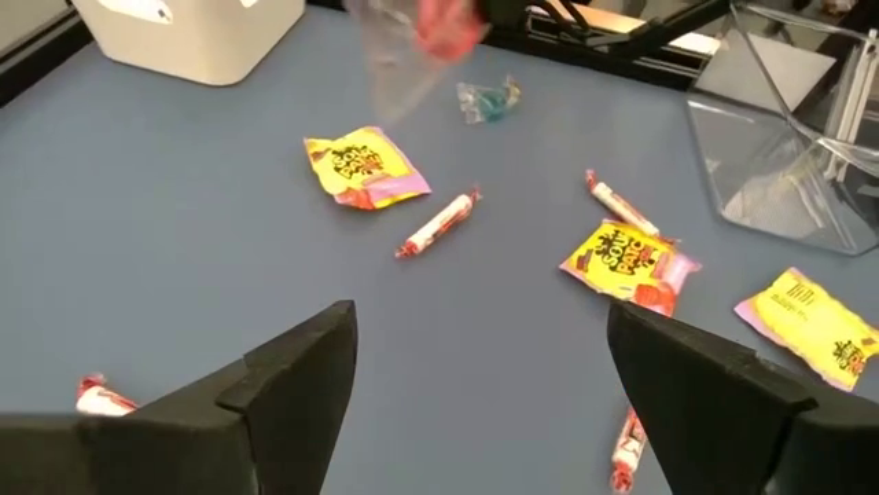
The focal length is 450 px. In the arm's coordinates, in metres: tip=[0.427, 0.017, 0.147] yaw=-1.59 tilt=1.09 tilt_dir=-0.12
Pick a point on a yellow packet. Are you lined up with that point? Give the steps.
Yellow packet: at (794, 314)
Going straight down, the gripper lands at: (410, 487)
Offset right in the picture ≈ 0.261 m
Offset up in the picture ≈ 0.114 m
Picture right, in the arm's axes = (cos(yaw), sin(yaw)) = (cos(-1.59), sin(-1.59)) = (-0.019, -1.000)
Picture up, in the arm's axes = (-sin(yaw), cos(yaw)) = (1.000, -0.019)
Move = offset right * picture right + offset up * picture up = 0.261 * (-0.019, -1.000) + 0.114 * (1.000, -0.019) = (0.109, -0.263) m
Goal = tip + move = (0.427, 0.017) + (0.109, -0.263) = (0.536, -0.246) m
Distance to move = sqrt(0.109^2 + (-0.263)^2) = 0.285 m
Lined up (within 0.02 m)? 0.285 >= 0.02, so no
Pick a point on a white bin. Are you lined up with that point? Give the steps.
White bin: at (199, 40)
Going straight down, the gripper lands at: (410, 487)
Offset right in the picture ≈ -0.187 m
Offset up in the picture ≈ 0.293 m
Picture right, in the arm's axes = (cos(yaw), sin(yaw)) = (cos(-1.59), sin(-1.59)) = (-0.019, -1.000)
Picture up, in the arm's axes = (-sin(yaw), cos(yaw)) = (1.000, -0.019)
Move = offset right * picture right + offset up * picture up = -0.187 * (-0.019, -1.000) + 0.293 * (1.000, -0.019) = (0.297, 0.181) m
Goal = tip + move = (0.427, 0.017) + (0.297, 0.181) = (0.724, 0.198) m
Distance to move = sqrt(0.297^2 + 0.181^2) = 0.348 m
Lined up (within 0.02 m)? 0.348 >= 0.02, so no
